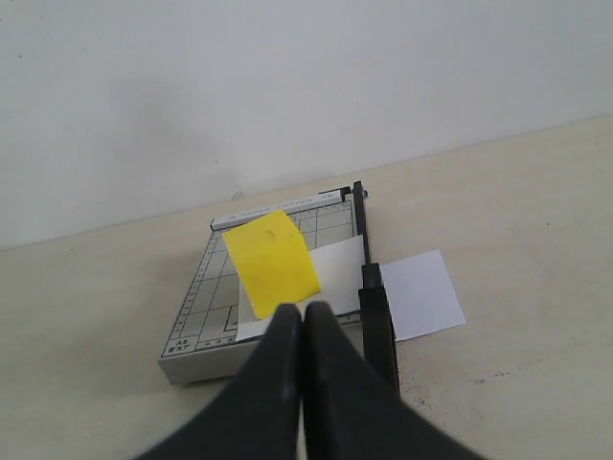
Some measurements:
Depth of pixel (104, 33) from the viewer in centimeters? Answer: Around 62.3 cm.
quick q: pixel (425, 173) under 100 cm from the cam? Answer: Yes.
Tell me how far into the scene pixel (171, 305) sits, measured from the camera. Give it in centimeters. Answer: Around 53.2 cm.
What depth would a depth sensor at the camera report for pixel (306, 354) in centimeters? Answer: Around 9.8 cm.
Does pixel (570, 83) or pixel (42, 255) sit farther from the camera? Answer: Pixel (42, 255).
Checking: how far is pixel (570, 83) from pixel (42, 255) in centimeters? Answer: Around 81.1 cm.
